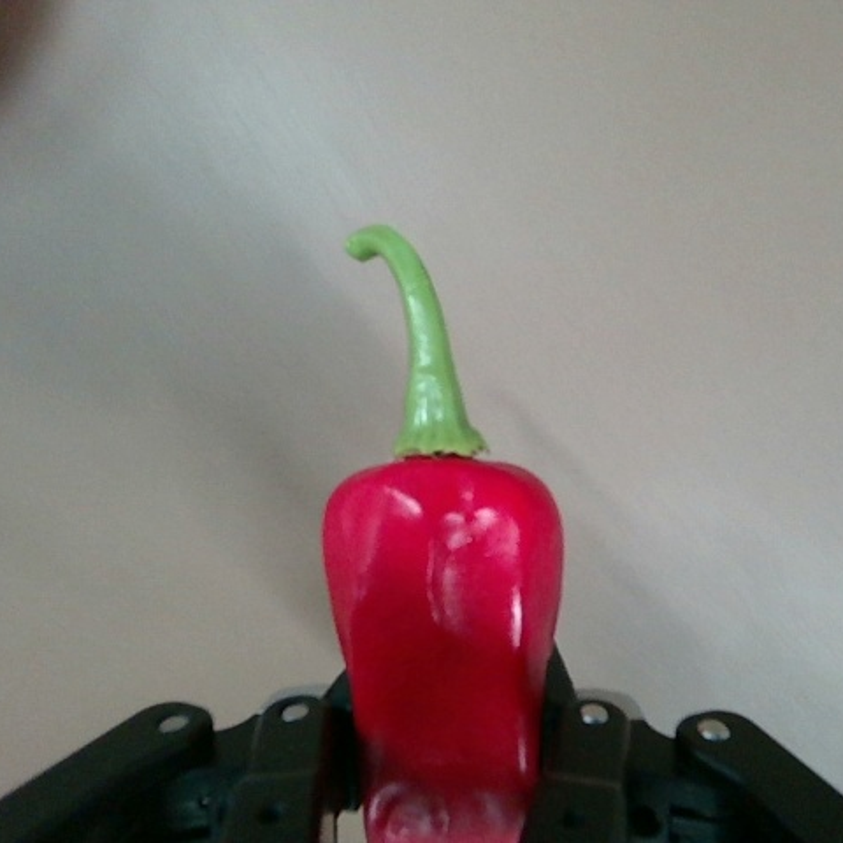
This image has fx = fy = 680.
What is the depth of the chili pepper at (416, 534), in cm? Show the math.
Actual size ≈ 4.2 cm
Edges: (324, 534), (561, 534)
Apparent size = 561 - 324 = 237 px
Distance = focal length * actual size / apparent size = 680 * 4.2 / 237 = 12.1 cm
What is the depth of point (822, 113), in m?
0.28
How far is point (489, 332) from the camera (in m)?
0.28
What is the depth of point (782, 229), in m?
0.28
